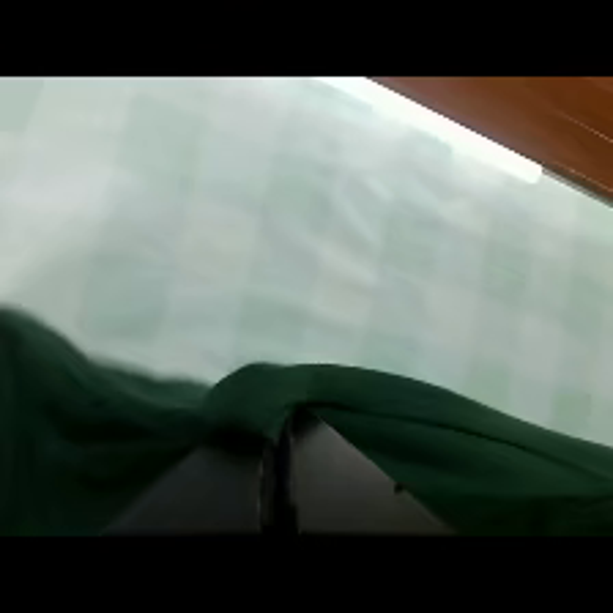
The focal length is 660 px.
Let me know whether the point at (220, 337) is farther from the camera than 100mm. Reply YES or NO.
YES
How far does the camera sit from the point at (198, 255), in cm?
around 32cm
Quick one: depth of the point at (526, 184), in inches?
around 17in
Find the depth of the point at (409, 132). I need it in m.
around 0.39m
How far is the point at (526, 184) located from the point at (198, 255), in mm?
around 234mm
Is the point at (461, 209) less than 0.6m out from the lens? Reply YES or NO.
YES
